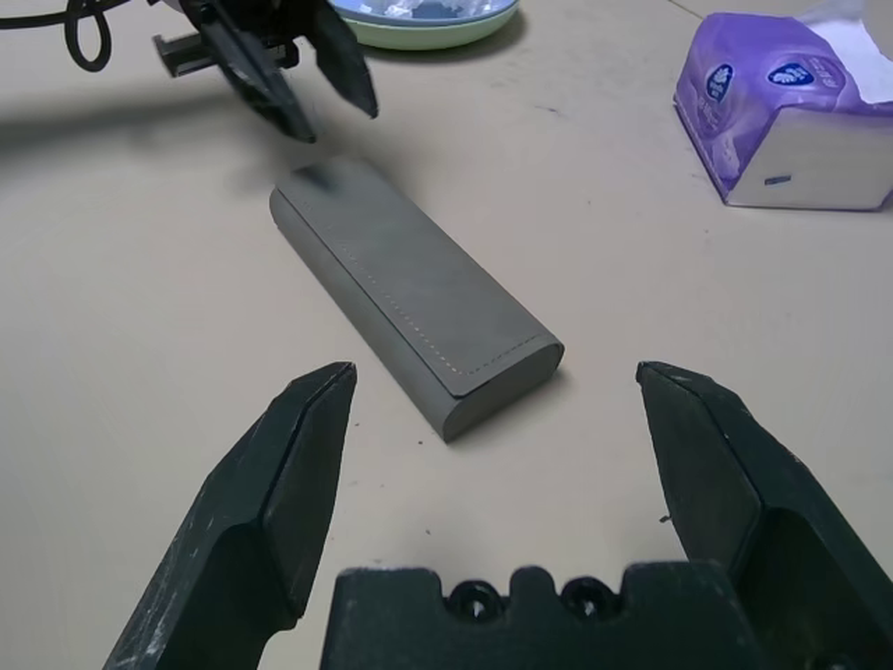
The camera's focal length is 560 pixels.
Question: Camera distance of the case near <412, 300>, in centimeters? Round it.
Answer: About 21 cm

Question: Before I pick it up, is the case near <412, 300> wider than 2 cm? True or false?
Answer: True

